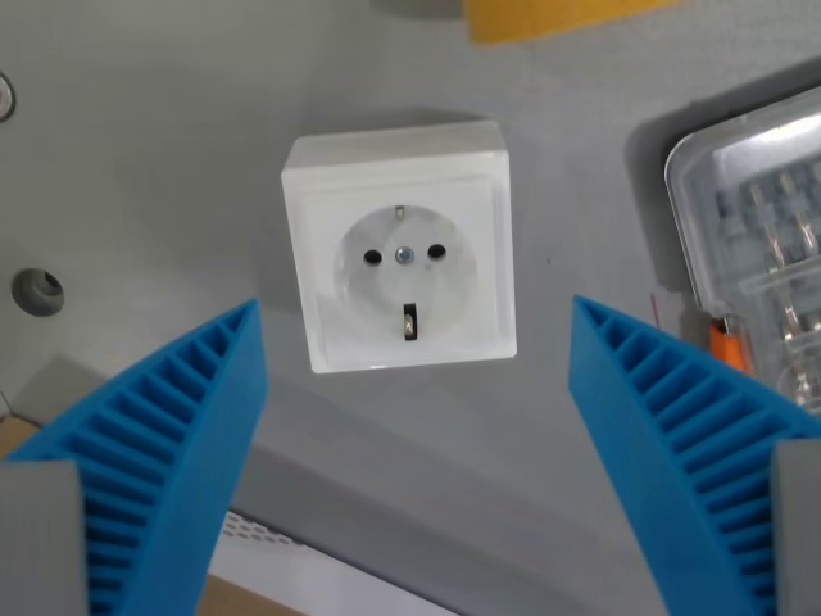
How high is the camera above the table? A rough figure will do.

The camera is at 25 cm.

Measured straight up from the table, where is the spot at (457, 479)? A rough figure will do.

It's 0 cm up.

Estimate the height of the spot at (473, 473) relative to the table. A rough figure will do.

Its height is 0 cm.

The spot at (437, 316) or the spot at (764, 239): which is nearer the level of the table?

It's the spot at (764, 239).

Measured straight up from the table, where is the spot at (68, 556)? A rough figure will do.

Its height is 18 cm.

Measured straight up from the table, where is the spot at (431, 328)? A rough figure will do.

Its height is 5 cm.

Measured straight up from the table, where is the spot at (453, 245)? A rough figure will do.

It's 4 cm up.

